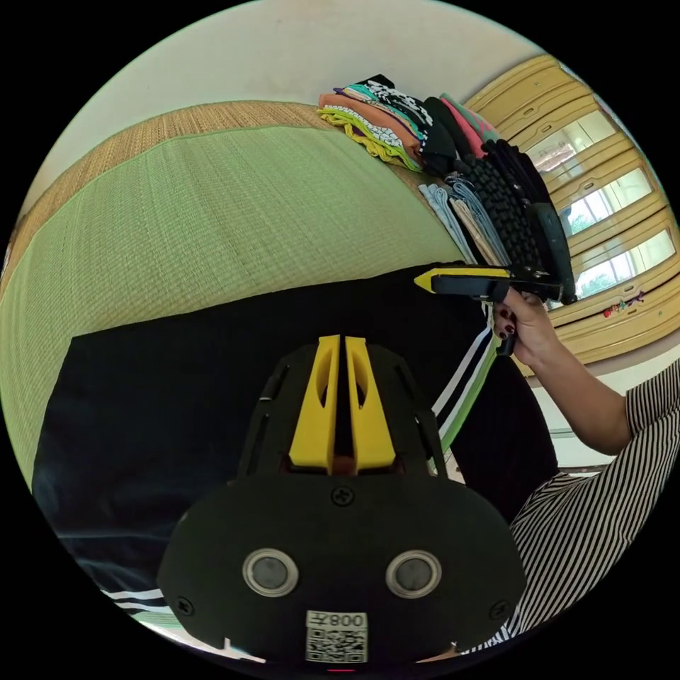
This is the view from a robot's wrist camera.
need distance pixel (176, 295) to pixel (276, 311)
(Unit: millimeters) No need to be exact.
As the crow flies, pixel (176, 295) to pixel (276, 311) is 112 mm.

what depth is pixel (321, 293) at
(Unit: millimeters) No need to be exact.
From the lens, pixel (321, 293) is about 220 mm away.

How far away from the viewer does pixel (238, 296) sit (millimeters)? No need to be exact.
The distance from the camera to pixel (238, 296) comes out to 189 mm.

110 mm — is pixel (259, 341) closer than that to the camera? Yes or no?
No.

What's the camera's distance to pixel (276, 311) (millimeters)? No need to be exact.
The camera sees pixel (276, 311) at a depth of 193 mm.

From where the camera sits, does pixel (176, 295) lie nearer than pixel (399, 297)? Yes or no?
Yes.

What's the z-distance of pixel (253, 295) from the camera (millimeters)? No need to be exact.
From the lens, pixel (253, 295) is about 197 mm away.

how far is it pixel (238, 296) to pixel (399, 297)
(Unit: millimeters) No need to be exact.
A string stretched from pixel (238, 296) to pixel (399, 297) would measure 203 mm.

